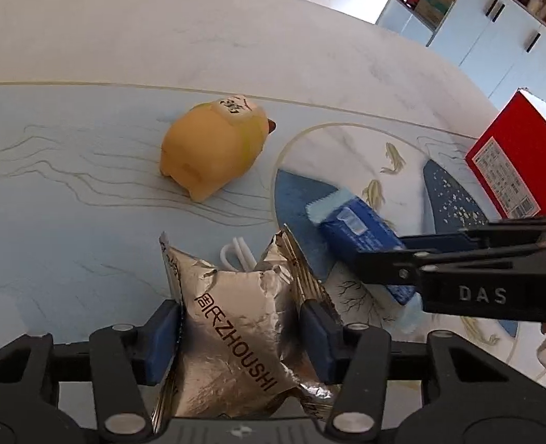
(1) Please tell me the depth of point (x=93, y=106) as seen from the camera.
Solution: 0.244 m
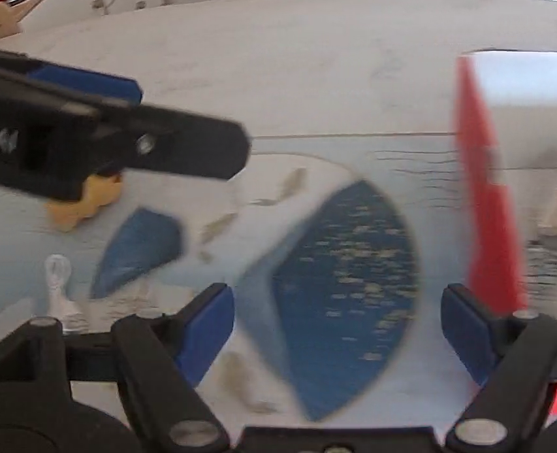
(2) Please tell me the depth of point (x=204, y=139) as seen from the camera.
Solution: 0.147 m
